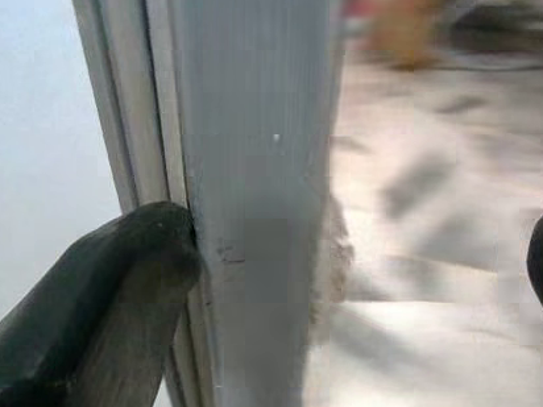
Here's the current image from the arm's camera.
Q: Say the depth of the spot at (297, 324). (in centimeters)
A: 11.6 centimeters
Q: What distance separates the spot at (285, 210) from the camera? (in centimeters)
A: 9.5 centimeters
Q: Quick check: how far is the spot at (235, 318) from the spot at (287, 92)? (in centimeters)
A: 5.2 centimeters
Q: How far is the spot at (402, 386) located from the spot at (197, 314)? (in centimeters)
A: 89.2 centimeters
